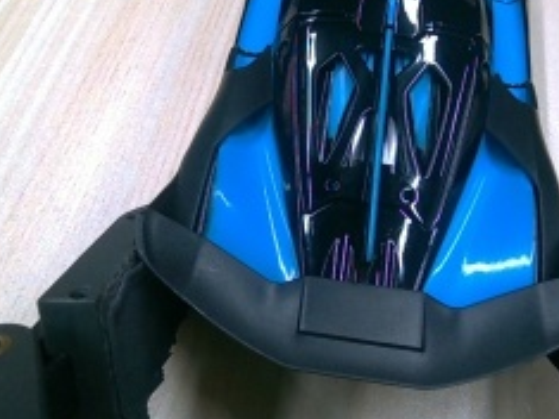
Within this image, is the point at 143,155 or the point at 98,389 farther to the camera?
the point at 143,155

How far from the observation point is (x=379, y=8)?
0.085 metres

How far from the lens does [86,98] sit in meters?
0.136

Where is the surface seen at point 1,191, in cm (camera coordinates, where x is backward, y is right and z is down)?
(-12.3, -6.4, -0.4)

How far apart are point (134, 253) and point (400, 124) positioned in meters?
0.044

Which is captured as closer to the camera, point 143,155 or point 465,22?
point 465,22

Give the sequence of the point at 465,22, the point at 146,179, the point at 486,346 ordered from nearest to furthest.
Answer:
the point at 486,346
the point at 465,22
the point at 146,179

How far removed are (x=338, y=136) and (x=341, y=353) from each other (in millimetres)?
33

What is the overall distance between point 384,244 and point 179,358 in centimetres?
5.1

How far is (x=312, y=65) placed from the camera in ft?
0.274

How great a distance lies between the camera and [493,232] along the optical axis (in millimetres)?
72

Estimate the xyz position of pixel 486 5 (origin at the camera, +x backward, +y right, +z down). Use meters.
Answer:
(-0.089, 0.037, -0.036)

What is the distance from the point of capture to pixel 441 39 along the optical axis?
83 mm

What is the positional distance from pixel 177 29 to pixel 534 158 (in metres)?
0.107

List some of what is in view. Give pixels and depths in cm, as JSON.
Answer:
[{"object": "glossy blue-and-black plastic toy car", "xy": [381, 129], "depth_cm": 7.7}]

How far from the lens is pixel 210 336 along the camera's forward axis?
0.102 metres

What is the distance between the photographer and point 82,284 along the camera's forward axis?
6.9 cm

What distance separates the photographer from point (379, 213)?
0.073 metres
